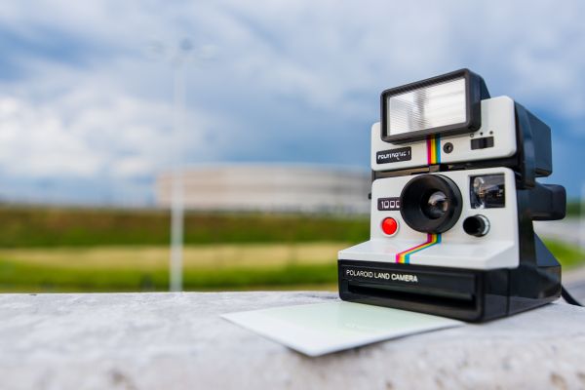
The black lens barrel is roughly 4.2 centimetres across.
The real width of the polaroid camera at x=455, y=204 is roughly 12.6 centimetres.
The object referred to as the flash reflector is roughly 7.5 centimetres long.
